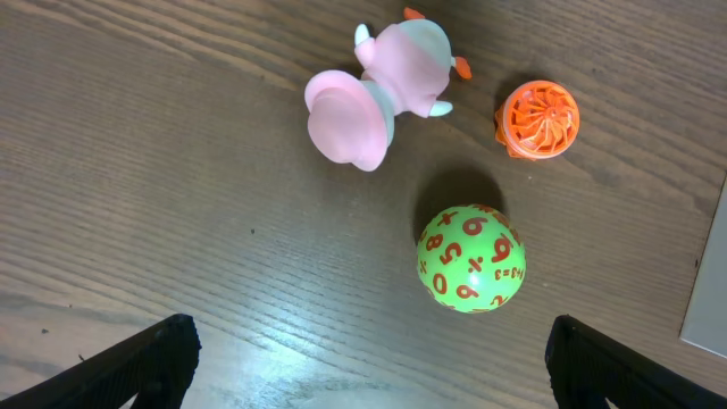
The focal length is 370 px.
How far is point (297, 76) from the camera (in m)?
0.261
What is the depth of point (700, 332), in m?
0.274
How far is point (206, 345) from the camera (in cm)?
25.8
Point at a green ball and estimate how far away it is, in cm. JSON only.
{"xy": [470, 249], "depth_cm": 20.2}
